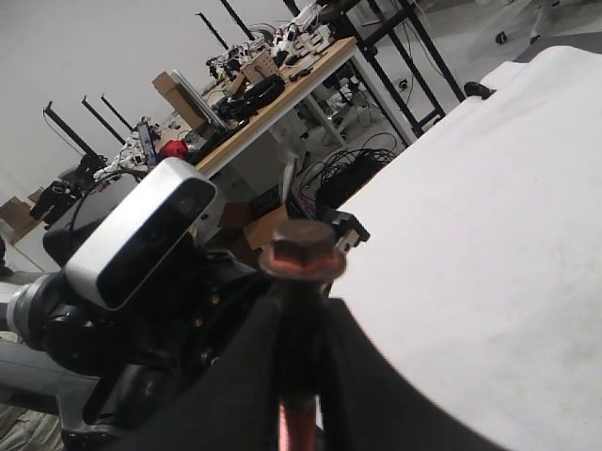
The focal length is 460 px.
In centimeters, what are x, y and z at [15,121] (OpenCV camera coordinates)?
(-219.1, -63.8, 353.3)

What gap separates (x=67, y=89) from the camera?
3555 millimetres

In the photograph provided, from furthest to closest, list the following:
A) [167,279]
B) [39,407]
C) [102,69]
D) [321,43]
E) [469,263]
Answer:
[102,69], [321,43], [469,263], [39,407], [167,279]

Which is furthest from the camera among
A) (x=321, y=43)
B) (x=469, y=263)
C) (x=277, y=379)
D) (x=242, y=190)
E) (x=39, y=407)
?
(x=242, y=190)

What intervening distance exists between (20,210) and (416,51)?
312.2cm

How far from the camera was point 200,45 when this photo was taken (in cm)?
368.6

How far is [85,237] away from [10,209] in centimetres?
392.5

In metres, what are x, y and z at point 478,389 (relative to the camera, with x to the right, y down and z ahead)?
(0.137, 0.144, 0.360)

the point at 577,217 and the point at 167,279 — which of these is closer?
the point at 167,279

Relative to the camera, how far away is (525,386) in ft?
1.112

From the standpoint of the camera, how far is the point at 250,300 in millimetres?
222

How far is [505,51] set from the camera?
266.0cm

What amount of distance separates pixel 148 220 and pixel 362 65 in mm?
1787

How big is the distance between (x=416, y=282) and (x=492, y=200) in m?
0.131

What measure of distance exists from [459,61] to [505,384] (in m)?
2.953

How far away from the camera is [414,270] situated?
518mm

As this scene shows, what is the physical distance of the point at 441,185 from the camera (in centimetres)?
61.4

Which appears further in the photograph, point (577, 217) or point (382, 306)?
point (382, 306)

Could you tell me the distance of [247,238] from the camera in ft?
6.569

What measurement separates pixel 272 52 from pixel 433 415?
2.176 metres

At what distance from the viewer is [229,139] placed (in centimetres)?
177.4

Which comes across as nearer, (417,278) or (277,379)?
(277,379)

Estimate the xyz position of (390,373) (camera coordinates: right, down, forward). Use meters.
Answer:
(0.016, 0.030, 0.081)
